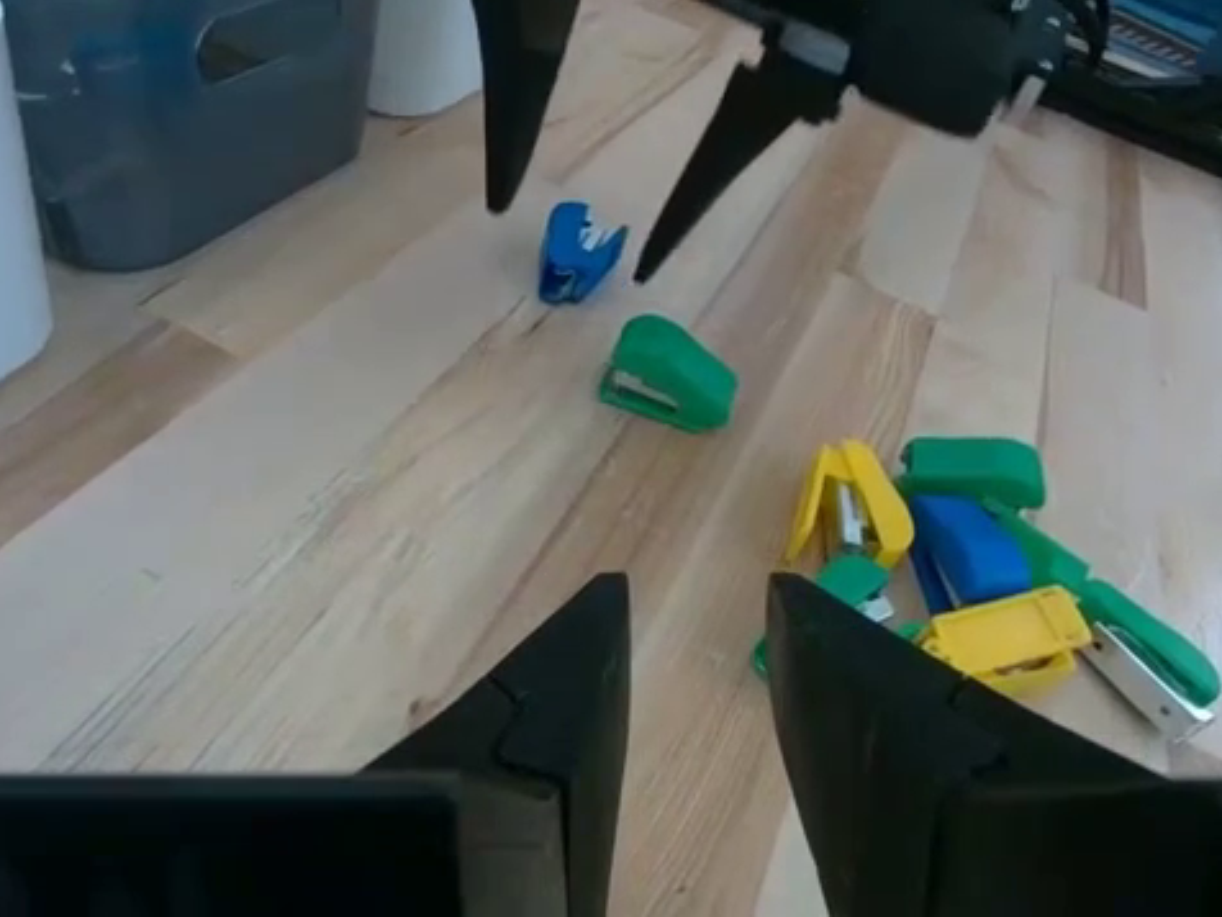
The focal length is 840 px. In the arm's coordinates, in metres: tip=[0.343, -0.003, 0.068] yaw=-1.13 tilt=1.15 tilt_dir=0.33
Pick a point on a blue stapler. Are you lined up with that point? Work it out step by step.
Blue stapler: pixel (584, 247)
Spot straight below the gripper: (586, 836)
Error right in the picture: about -0.012 m
Error up in the picture: about 0.181 m
Picture right, in the arm's axes = (cos(yaw), sin(yaw)) = (cos(-1.13), sin(-1.13)) = (0.427, -0.904)
Picture up, in the arm's axes = (-sin(yaw), cos(yaw)) = (0.904, 0.427)
Move = error right * picture right + error up * picture up = -0.012 * (0.427, -0.904) + 0.181 * (0.904, 0.427) = (0.159, 0.088) m
New position = tip + move = (0.343, -0.003) + (0.159, 0.088) = (0.502, 0.085) m
Distance to move = sqrt(0.159^2 + 0.088^2) = 0.182 m
Lined up (within 0.02 m)? 0.182 >= 0.02, so no
